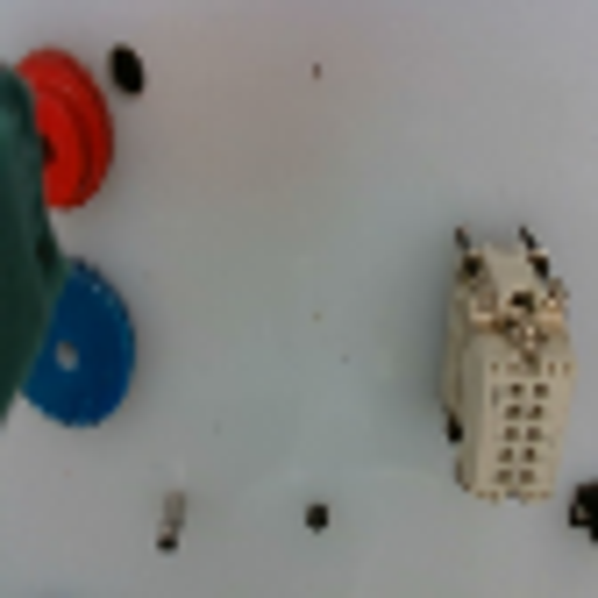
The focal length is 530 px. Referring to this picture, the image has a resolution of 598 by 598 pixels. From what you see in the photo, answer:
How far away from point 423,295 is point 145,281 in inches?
6.01

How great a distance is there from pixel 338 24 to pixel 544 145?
0.120m

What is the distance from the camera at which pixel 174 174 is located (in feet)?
0.895

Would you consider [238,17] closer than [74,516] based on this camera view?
Yes

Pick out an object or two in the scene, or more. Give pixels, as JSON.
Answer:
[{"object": "blue gear", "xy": [81, 345]}, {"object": "red gear", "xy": [46, 138]}]

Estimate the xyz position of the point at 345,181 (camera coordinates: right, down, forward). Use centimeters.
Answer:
(2.2, -6.0, 26.5)

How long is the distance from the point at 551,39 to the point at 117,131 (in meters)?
0.228

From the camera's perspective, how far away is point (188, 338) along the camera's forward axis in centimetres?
30.0

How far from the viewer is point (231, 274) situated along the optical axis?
0.286 metres

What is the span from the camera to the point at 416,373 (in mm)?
294

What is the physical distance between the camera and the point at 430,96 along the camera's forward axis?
24.9 centimetres

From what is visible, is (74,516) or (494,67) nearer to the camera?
(494,67)

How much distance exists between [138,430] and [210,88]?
20.8 cm

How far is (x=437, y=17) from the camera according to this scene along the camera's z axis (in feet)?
0.774

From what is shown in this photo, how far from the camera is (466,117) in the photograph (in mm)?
250

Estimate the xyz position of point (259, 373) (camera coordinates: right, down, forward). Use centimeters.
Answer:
(-2.4, 4.1, 30.2)

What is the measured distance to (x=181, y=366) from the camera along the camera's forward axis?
1.001 feet
